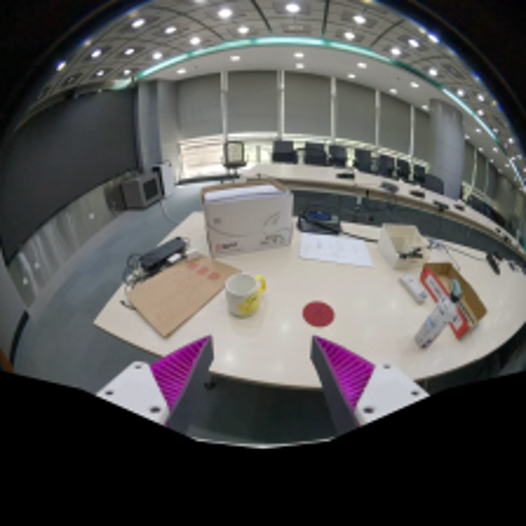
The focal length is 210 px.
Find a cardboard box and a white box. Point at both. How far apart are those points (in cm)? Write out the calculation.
Cardboard box: at (247, 224), depth ≈ 71.5 cm
White box: at (395, 240), depth ≈ 74.0 cm
Gap in the image plane ≈ 61.9 cm
Depth gap = 74.0 - 71.5 = 2.5 cm
Total distance = √(gap in the image plane² + depth gap²) = √(61.9² + 2.5²) = 62.0 cm
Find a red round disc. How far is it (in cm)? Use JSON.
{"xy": [315, 313], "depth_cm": 54.6}
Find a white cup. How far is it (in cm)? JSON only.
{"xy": [250, 299], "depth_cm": 50.6}
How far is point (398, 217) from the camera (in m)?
3.036
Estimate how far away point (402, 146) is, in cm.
433.7
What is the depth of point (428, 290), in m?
0.585
